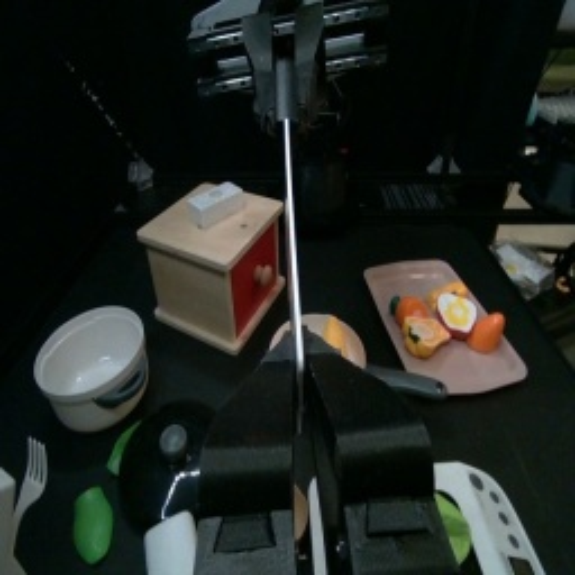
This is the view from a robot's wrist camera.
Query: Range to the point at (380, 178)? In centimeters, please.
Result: 86.6 centimeters.
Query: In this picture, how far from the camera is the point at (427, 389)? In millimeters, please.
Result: 409 millimeters.
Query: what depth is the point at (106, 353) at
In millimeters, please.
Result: 478 millimeters.
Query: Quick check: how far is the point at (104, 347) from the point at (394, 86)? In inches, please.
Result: 28.4 inches.
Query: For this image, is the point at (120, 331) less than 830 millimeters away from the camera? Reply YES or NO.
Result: YES.
